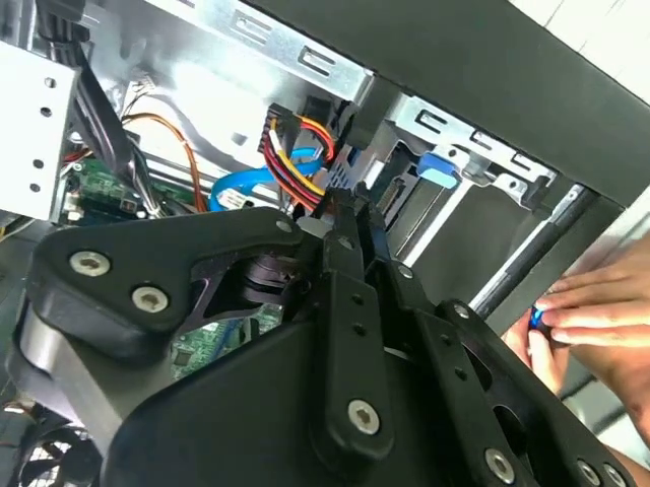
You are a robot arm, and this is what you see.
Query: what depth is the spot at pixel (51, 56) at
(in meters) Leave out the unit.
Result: 0.145
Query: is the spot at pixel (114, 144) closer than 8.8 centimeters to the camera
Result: No.
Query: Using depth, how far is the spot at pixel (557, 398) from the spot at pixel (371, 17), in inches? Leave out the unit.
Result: 4.6
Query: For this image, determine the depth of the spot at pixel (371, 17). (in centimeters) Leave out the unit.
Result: 12.2
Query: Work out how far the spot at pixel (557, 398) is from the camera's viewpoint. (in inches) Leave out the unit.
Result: 3.8
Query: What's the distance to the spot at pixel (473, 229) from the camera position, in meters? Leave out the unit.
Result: 0.237
